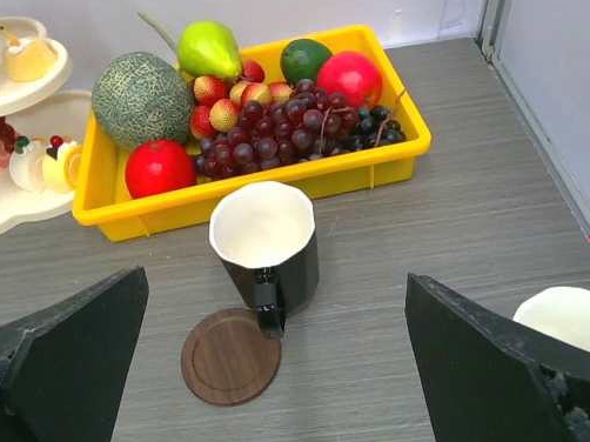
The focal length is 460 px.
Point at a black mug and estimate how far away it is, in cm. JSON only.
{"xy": [262, 227], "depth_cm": 38.2}
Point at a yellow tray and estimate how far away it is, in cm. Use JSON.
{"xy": [147, 216], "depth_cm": 48.0}
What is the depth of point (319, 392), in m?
0.38
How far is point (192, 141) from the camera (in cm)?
56.9
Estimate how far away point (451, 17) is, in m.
0.68
